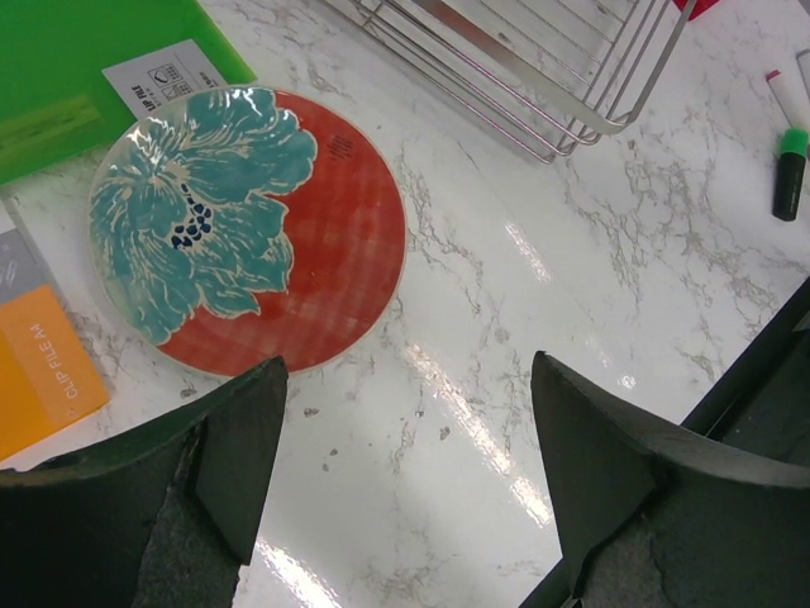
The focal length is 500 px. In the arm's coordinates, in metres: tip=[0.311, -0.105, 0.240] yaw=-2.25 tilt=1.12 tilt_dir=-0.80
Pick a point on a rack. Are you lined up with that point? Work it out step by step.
Rack: pixel (561, 91)
Going straight down, the gripper lands at: (340, 399)
Offset right in the image: about 0.136 m
Offset up in the image: about 0.202 m
Image right, in the arm's axes = (cos(yaw), sin(yaw)) = (cos(-2.25), sin(-2.25)) = (-0.628, -0.778)
Image up, in the arm's axes = (-sin(yaw), cos(yaw)) = (0.778, -0.628)
Move = offset right * image right + offset up * image up = 0.136 * (-0.628, -0.778) + 0.202 * (0.778, -0.628) = (0.072, -0.233) m
Target = tip + move = (0.311, -0.105) + (0.072, -0.233) = (0.383, -0.338) m
Length of the move = sqrt(0.072^2 + (-0.233)^2) = 0.244 m
Lined up (within 0.02 m)? 0.244 >= 0.02, so no
